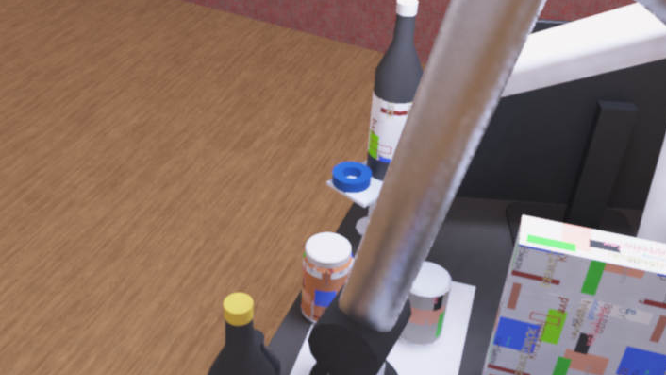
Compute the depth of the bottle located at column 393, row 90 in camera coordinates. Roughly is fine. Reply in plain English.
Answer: That's 115cm.
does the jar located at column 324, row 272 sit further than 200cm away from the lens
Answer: nope
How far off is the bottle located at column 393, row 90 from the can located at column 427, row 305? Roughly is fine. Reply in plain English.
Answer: roughly 33cm
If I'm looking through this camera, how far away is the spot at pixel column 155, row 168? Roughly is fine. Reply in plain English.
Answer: Around 291cm.
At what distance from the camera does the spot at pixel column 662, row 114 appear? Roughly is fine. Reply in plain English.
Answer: Depth: 120cm.
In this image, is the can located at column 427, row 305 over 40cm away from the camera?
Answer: yep
